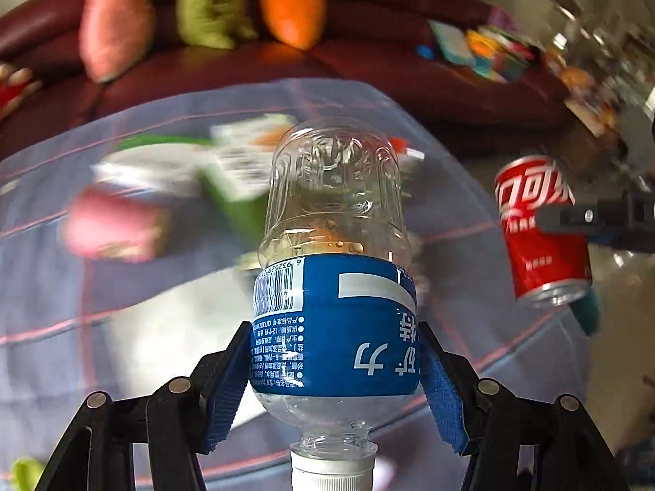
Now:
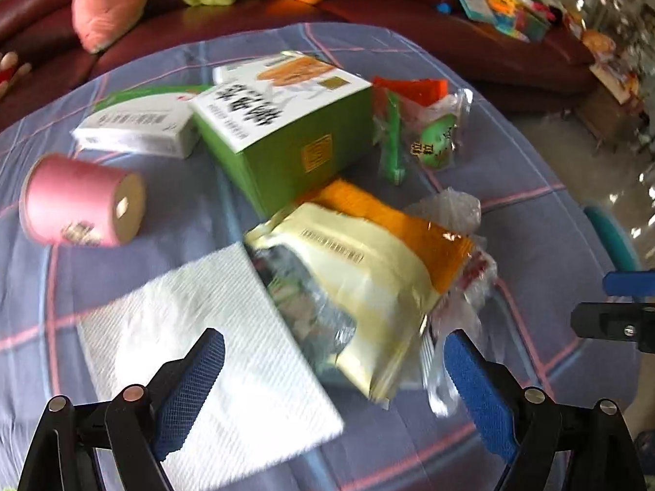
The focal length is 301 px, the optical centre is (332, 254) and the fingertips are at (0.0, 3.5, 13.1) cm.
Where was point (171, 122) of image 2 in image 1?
[186, 169]
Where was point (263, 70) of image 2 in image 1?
[257, 135]
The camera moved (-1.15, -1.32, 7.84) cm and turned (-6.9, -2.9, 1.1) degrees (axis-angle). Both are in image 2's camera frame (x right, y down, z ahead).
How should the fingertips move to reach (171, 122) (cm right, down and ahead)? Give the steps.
Same point in image 1: (186, 169)
Lens distortion: too large to triangulate
Depth by eye ≈ 21.0 cm
Right of the camera ≈ -13.6 cm
Down from the camera ≈ -11.2 cm
Offset = (right, down, depth) - fingertips = (-13.6, -11.2, 21.0) - (0.0, 3.5, 13.1) = (-13.6, -14.7, 7.9) cm
Between the fingers? no
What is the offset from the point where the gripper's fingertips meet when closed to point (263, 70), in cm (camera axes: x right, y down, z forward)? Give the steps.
Same point in image 1: (257, 135)
Lens distortion: too large to triangulate
Depth by eye ≈ 18.7 cm
Right of the camera ≈ -5.0 cm
Down from the camera ≈ -13.5 cm
Offset = (right, down, depth) - fingertips = (-5.0, -13.5, 18.7) - (0.0, 3.5, 13.1) = (-5.0, -17.0, 5.6) cm
Between the fingers? no
